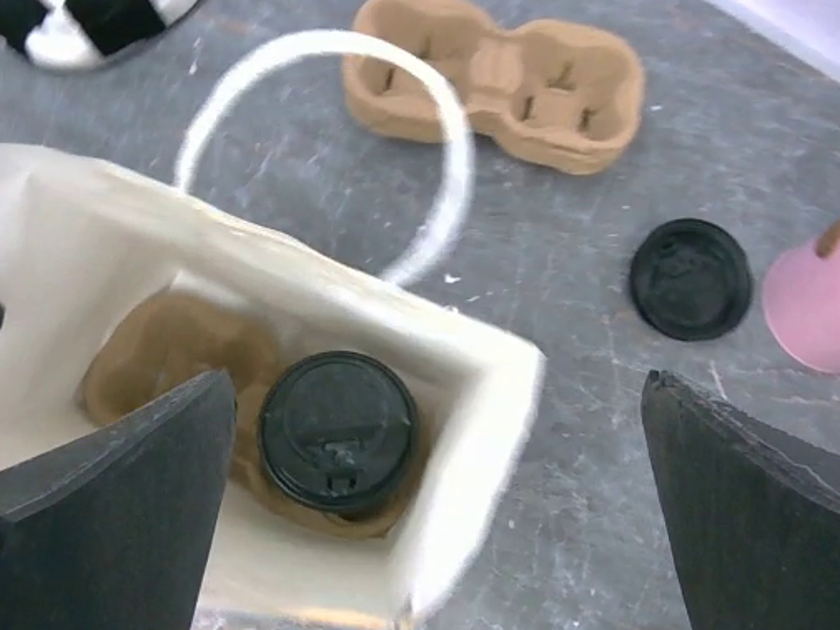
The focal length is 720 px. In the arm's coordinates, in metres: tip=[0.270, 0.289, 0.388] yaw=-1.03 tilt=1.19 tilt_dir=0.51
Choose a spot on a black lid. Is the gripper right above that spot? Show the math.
Black lid: pixel (691, 281)
Going straight down, the gripper lands at: (402, 473)
Error right in the picture ≈ 0.220 m
Error up in the picture ≈ 0.150 m
Picture right, in the arm's axes = (cos(yaw), sin(yaw)) = (cos(-1.03), sin(-1.03)) = (0.515, -0.857)
Picture up, in the arm's axes = (-sin(yaw), cos(yaw)) = (0.857, 0.515)
Move = error right * picture right + error up * picture up = 0.220 * (0.515, -0.857) + 0.150 * (0.857, 0.515) = (0.242, -0.111) m
New position = tip + move = (0.270, 0.289) + (0.242, -0.111) = (0.512, 0.178) m
Length of the move = sqrt(0.242^2 + (-0.111)^2) = 0.266 m
Lined up (within 0.02 m)? 0.266 >= 0.02, so no
